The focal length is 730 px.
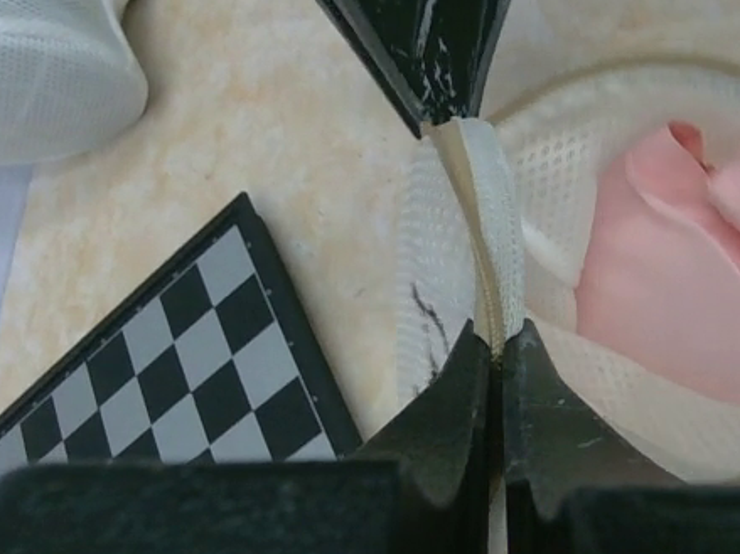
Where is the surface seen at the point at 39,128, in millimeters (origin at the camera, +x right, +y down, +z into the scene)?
(-217, -100, 526)

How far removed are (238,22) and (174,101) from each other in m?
0.074

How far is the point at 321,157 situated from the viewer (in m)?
0.458

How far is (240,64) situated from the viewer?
0.520 metres

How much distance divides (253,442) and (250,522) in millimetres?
392

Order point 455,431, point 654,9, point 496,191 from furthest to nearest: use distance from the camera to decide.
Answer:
point 654,9, point 496,191, point 455,431

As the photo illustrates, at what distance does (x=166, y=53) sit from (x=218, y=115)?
0.296ft

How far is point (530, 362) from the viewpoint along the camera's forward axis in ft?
0.376

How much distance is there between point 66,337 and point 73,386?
0.063m

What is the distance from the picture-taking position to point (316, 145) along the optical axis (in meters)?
0.462

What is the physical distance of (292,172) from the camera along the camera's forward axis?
1.539 ft

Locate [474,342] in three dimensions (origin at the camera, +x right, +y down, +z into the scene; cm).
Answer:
(1.8, 1.1, 12.7)

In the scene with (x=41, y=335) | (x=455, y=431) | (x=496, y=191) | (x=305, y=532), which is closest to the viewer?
(x=305, y=532)

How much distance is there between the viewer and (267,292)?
43.1 cm

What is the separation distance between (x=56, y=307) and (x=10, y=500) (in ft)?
1.910

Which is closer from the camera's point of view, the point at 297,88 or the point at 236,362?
the point at 236,362

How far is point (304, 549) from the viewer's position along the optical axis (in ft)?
0.108

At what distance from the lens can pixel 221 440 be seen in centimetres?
42.8

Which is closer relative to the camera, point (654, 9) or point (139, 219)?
point (654, 9)

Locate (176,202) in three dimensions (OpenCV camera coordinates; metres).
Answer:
(-0.129, -0.051, 0.527)

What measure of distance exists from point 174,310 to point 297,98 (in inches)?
6.02

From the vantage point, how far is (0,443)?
546 millimetres

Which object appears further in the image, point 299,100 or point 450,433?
point 299,100
